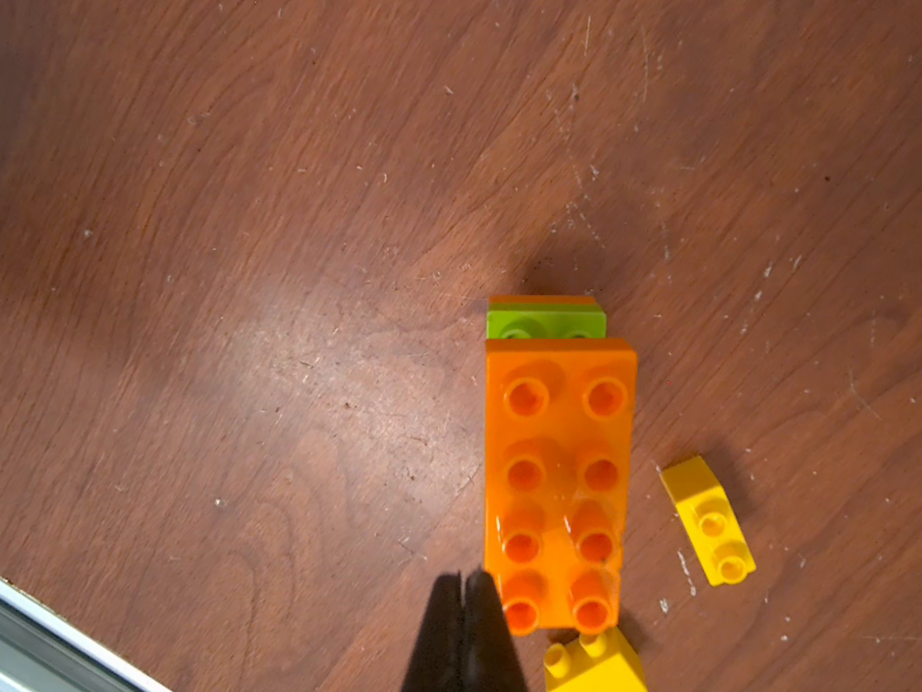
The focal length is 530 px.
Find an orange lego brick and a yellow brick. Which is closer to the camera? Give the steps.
Orange lego brick: pixel (560, 387), depth ≈ 11.8 cm
Yellow brick: pixel (696, 492), depth ≈ 17.2 cm
Comparison: 11.8 < 17.2
Closer to the camera: orange lego brick
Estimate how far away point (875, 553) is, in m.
0.19
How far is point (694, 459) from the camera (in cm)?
18.6
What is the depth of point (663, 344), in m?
0.18
